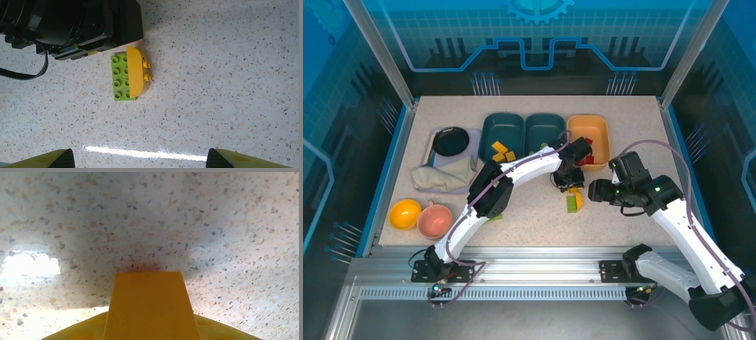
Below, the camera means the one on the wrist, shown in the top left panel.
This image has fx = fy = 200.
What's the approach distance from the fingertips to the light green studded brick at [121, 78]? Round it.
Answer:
The light green studded brick at [121, 78] is 18 centimeters ahead.
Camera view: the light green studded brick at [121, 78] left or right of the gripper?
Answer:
That's left.
